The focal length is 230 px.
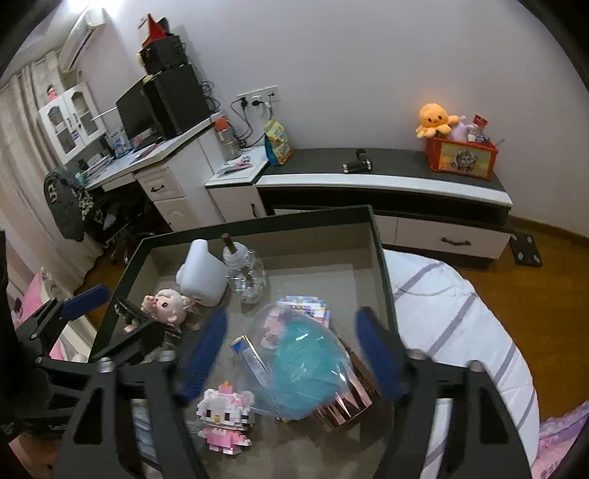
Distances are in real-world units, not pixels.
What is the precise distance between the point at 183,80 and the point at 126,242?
144.2 centimetres

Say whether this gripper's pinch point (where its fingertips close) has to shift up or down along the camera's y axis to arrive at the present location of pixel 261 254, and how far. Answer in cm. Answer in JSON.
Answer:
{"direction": "up", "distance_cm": 3.5}

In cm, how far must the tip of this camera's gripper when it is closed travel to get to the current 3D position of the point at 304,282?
9.4

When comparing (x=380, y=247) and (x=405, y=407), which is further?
(x=380, y=247)

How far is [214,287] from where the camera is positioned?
0.212 m

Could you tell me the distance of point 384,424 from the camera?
117 mm

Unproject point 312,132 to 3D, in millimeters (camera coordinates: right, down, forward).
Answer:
(121, -640, 1091)

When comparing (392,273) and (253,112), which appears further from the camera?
(253,112)

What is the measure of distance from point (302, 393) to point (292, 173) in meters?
1.009

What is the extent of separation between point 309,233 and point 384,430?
7.33 inches

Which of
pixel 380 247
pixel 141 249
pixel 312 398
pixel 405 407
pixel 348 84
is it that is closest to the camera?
pixel 405 407

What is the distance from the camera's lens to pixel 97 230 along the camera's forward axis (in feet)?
4.198

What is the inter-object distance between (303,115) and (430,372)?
1.226 m

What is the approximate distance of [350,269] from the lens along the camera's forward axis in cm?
21.8

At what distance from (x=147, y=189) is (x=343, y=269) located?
119.4 cm

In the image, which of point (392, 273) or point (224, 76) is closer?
point (392, 273)

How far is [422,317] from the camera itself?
165 mm

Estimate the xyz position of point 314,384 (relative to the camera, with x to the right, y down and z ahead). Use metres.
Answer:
(0.012, 0.066, 0.100)

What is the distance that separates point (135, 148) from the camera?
1348 mm

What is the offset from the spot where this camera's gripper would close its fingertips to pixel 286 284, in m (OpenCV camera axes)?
(-0.004, -0.005, 0.095)

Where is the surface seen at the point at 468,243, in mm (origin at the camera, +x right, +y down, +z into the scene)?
(805, -44, 789)

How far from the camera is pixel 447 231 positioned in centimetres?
80.5

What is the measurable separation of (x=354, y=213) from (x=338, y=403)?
0.156 metres

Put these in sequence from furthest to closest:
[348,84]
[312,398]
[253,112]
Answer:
[253,112] > [348,84] > [312,398]

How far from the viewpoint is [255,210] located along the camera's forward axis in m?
1.142

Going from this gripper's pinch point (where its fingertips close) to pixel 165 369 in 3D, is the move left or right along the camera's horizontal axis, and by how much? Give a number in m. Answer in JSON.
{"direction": "left", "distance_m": 0.045}

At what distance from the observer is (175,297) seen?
0.676ft
